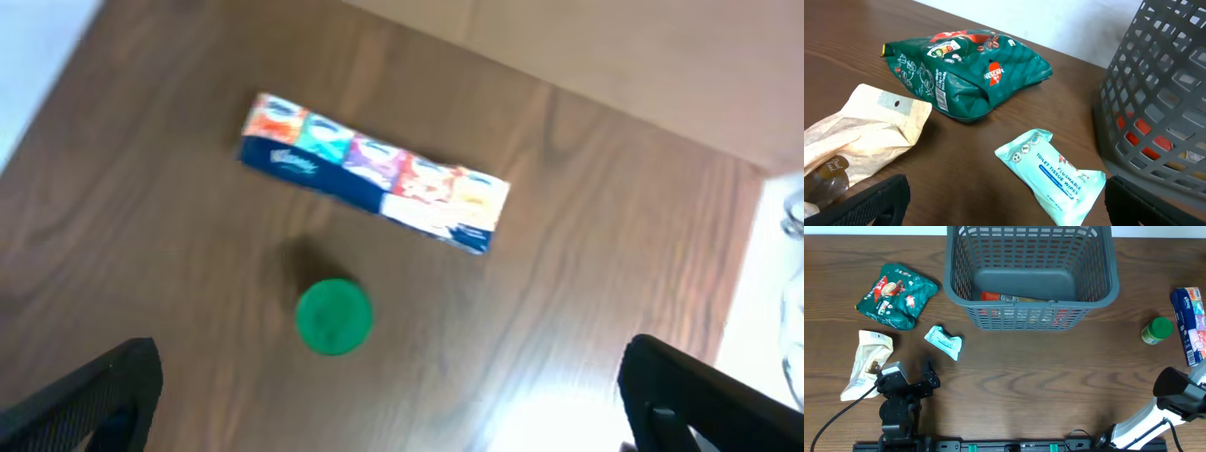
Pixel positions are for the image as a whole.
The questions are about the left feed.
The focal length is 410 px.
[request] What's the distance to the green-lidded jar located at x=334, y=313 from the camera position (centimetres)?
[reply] Somewhere near 35.3 centimetres.
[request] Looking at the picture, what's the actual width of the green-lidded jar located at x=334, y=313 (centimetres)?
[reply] About 6.7 centimetres across.
